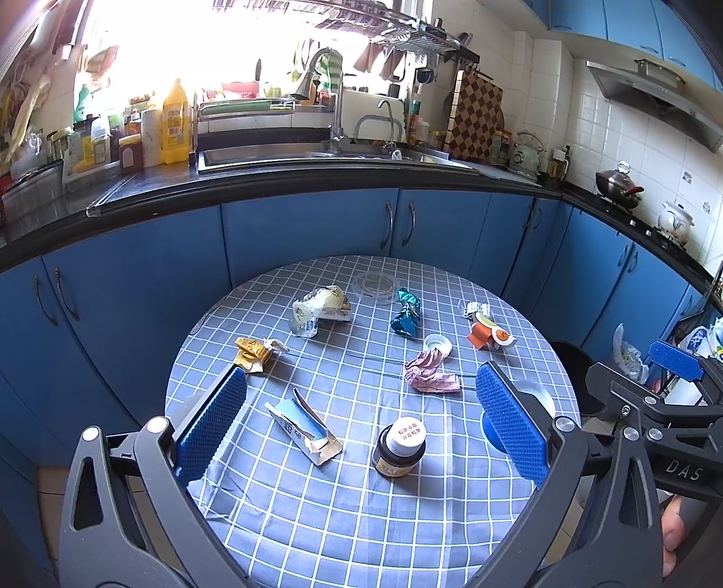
Input: How far is the brown jar at (x=400, y=447) from me, looking through this camera (centimeters)? Answer in JSON.
Output: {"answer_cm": 20}
Input: How far is the spot at (x=146, y=351) from me, looking through this camera (centimeters)? Answer in JSON.
Output: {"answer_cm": 44}
Input: Ranking the spot at (x=451, y=444) and the worktop at (x=361, y=519) by distance from the camera, which comes out farther? Answer in JSON.
Output: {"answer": "spot at (x=451, y=444)"}
Input: Which sits closer to the camera, the spot at (x=340, y=327) or the spot at (x=282, y=265), in this frame? Answer in JSON.
Output: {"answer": "spot at (x=340, y=327)"}
